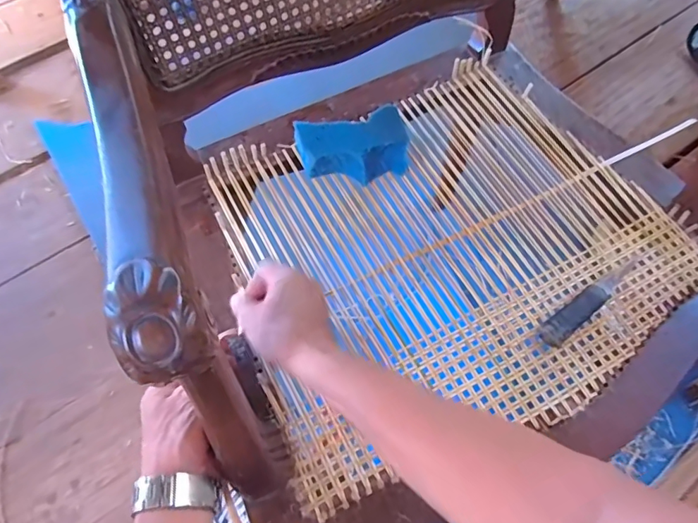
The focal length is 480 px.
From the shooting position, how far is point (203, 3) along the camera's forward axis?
0.447 meters

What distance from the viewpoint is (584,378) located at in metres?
0.494

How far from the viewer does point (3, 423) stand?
886 mm

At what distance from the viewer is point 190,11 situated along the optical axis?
447 millimetres

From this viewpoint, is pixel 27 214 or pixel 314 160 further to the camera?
pixel 27 214

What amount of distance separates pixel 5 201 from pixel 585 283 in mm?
1194

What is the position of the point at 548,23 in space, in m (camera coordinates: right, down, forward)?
(0.518, -0.619, 1.236)

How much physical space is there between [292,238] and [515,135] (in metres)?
0.319

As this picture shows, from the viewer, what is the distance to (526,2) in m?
1.254

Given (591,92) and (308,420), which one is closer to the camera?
(308,420)

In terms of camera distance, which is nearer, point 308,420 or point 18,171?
point 308,420

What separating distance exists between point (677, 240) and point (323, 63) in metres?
0.465

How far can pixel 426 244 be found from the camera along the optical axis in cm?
55.4

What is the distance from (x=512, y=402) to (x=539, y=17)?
3.686 ft

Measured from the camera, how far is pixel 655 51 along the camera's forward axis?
1.278 metres

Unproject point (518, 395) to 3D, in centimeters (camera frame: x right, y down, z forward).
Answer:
(17.3, 13.7, 48.6)

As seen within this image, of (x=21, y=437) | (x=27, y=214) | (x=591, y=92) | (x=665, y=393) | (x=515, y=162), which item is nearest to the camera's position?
(x=665, y=393)

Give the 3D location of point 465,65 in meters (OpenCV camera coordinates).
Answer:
(0.161, -0.271, 0.657)

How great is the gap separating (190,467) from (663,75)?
1.395 meters

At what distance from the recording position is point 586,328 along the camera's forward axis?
0.516m

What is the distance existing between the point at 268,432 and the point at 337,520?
0.334 feet

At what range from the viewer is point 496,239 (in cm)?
55.8

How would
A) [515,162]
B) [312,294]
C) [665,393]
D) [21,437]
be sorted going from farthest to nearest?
[21,437] > [515,162] > [665,393] > [312,294]
